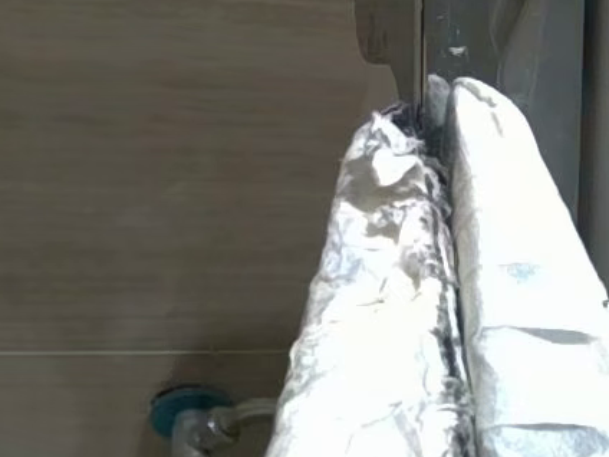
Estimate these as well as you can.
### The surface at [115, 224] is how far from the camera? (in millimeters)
510 millimeters

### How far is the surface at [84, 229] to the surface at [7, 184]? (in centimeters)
5.1 centimeters

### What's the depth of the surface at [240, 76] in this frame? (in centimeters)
43.0 centimeters

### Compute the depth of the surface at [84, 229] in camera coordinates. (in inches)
20.1 inches

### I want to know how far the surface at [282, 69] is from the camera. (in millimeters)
428 millimeters

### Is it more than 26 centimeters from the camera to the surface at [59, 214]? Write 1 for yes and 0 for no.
1

